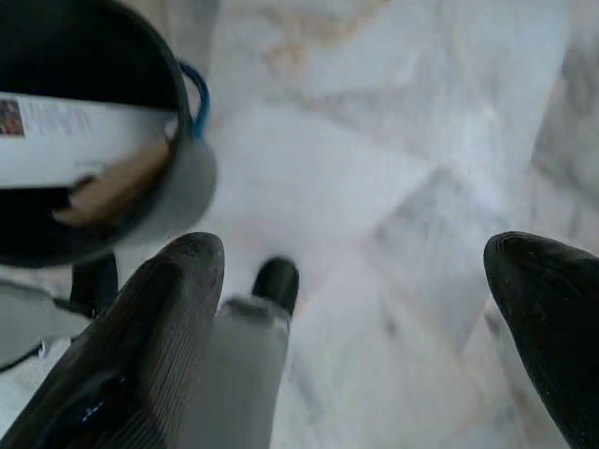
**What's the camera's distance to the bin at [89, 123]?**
Around 51.2 cm

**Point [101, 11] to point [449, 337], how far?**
Around 64.6 cm

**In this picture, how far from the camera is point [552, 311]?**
Around 7.5 cm

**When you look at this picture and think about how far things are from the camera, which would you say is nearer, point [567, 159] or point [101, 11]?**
Point [101, 11]

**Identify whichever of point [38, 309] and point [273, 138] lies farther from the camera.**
Point [273, 138]

